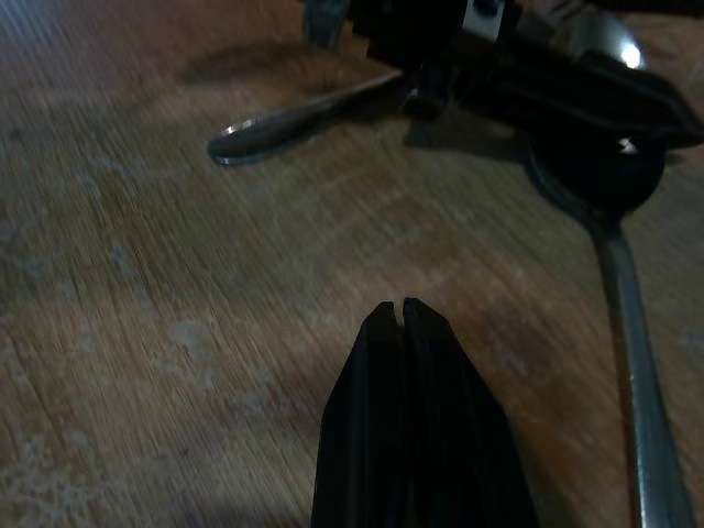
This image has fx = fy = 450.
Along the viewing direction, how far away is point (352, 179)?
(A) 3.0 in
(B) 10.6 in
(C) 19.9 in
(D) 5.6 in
(D)
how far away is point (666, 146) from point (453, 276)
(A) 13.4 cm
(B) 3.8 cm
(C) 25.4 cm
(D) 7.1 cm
(D)
